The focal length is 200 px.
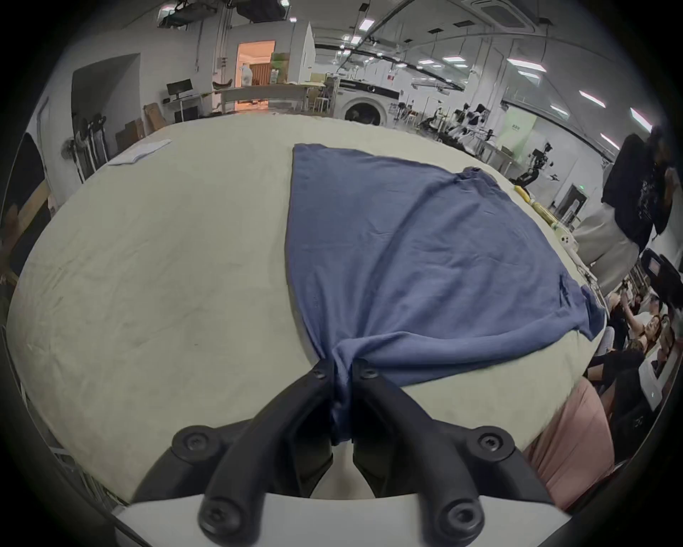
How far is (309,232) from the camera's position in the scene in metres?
0.200

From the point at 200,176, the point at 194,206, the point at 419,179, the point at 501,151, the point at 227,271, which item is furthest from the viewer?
the point at 501,151

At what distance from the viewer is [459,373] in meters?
0.139

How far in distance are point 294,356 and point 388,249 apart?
0.140 meters

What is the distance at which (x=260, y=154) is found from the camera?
1.051 ft

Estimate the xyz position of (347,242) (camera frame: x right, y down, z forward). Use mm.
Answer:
(5, -32, 200)

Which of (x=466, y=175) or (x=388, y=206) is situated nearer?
(x=388, y=206)

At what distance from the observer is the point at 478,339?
154mm

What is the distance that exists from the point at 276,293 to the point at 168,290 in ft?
0.319

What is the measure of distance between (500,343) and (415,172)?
1.121 feet

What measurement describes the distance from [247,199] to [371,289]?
0.183 meters

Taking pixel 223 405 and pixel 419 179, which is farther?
pixel 419 179

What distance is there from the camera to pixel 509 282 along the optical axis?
218mm

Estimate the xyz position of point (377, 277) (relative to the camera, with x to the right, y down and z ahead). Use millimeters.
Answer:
(32, 3, 182)

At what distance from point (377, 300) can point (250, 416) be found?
12.9 centimetres

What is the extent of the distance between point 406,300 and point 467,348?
0.232 ft

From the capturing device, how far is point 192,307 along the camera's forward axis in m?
0.125

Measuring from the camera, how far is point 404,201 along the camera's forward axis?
0.272m

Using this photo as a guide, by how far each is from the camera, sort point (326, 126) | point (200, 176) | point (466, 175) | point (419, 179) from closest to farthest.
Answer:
point (200, 176) → point (419, 179) → point (466, 175) → point (326, 126)

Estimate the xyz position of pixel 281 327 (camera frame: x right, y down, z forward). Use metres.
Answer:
(-0.042, 0.037, 0.133)

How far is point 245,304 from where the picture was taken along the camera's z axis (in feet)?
0.451

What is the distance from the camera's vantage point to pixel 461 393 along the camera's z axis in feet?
0.420

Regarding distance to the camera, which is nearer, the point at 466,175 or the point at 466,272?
the point at 466,272
